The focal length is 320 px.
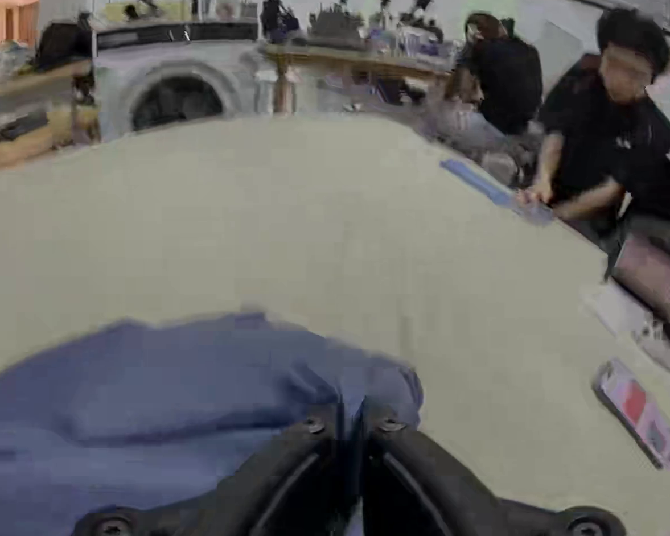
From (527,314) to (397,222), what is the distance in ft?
0.769

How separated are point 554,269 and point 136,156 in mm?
823

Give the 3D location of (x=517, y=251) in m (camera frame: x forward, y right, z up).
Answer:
(0.495, 0.309, 0.027)

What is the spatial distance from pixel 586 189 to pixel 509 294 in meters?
0.726

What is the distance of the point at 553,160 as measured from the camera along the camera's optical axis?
0.845 meters

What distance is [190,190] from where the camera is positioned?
1.553 feet

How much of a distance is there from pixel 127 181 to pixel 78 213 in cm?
11.4

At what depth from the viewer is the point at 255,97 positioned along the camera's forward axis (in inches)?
43.14

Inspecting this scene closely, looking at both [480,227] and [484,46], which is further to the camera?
[484,46]

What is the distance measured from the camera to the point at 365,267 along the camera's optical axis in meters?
0.396

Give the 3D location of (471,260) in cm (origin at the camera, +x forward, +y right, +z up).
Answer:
(44.5, 19.8, 1.0)

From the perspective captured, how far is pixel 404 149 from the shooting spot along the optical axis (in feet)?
2.531

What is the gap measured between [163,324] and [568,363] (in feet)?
1.497

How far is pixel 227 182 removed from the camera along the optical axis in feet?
1.668

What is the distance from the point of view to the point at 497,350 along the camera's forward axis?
1.058ft

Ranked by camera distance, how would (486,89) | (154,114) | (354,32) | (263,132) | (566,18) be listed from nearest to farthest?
(263,132) → (154,114) → (486,89) → (354,32) → (566,18)

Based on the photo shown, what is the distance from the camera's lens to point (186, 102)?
998 millimetres

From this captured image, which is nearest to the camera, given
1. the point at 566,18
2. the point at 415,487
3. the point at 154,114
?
the point at 415,487

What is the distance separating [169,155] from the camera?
57.6 centimetres

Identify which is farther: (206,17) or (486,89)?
(486,89)

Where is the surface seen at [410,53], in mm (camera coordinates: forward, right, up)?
(1488, 405, 1174)

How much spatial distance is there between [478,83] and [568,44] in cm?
361.3

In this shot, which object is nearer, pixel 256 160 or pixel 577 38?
pixel 256 160
